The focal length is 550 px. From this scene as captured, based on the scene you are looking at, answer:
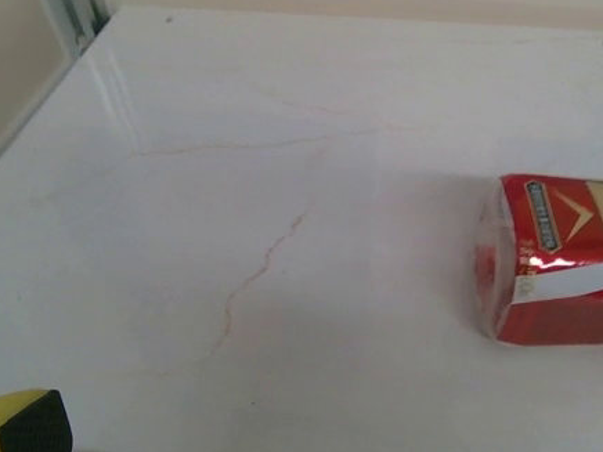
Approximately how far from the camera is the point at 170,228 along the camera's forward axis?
310 millimetres

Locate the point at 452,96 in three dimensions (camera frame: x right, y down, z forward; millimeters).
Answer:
(105, -90, 370)

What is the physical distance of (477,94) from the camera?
0.369 m

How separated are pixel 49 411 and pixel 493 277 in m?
0.189

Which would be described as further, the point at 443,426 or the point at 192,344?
the point at 192,344

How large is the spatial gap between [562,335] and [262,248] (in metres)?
0.154

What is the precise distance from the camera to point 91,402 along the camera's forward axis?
0.247 metres

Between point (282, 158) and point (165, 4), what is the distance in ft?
0.786

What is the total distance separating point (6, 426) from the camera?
0.081 m

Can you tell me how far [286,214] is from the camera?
311 millimetres

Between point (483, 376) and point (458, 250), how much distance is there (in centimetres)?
7.1

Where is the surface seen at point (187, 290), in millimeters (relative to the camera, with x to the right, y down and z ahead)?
(-58, 33, 282)

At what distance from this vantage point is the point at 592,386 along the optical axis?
9.18 inches

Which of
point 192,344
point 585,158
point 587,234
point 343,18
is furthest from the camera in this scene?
point 343,18

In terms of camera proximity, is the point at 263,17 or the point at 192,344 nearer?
the point at 192,344

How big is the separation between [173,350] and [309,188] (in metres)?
0.121

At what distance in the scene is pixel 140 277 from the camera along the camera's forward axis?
0.290 metres

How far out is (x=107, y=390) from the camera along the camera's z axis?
0.250 m

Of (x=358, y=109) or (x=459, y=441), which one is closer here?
(x=459, y=441)

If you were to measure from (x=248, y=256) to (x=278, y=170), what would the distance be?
0.217 feet

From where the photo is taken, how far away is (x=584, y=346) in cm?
24.6

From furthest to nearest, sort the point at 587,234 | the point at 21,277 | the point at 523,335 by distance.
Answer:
the point at 21,277 > the point at 523,335 > the point at 587,234

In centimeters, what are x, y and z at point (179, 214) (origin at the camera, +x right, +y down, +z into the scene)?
(-7.0, -0.6, 31.7)
